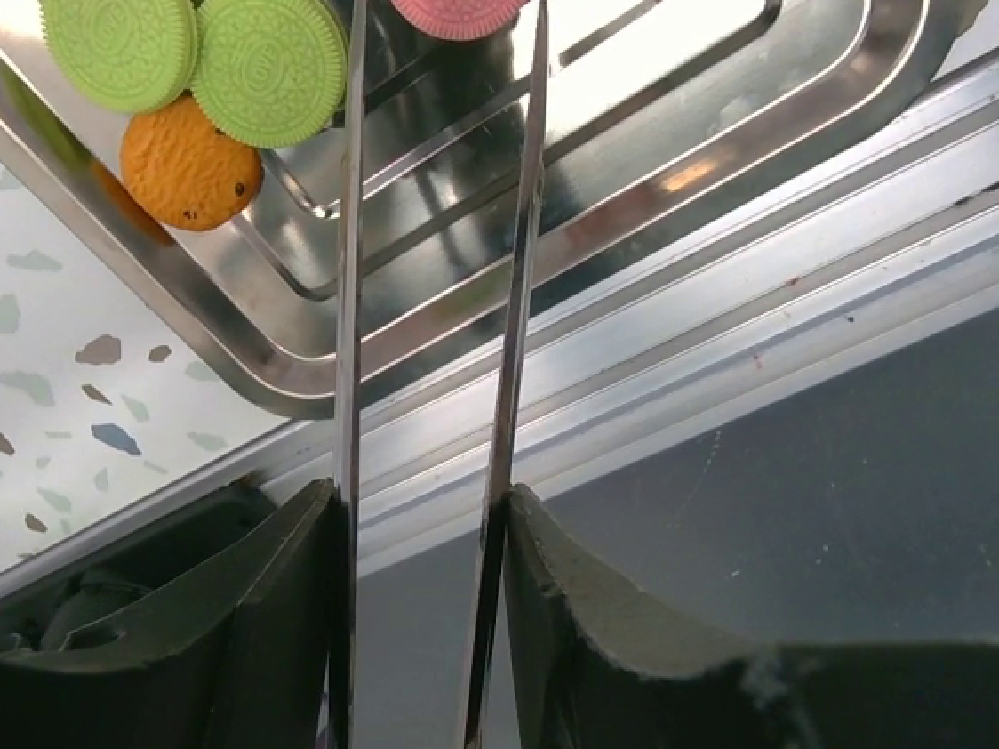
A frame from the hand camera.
Suppose another picture is butted against this photo's right edge. Is the orange round sandwich cookie near (191, 177) nearer that shared border than the opposite edge?
Answer: no
As the camera sees it, are both 'the gripper isn't left of the orange round sandwich cookie near (191, 177)' and 'the orange round sandwich cookie near (191, 177) isn't right of the gripper' true?
Answer: yes
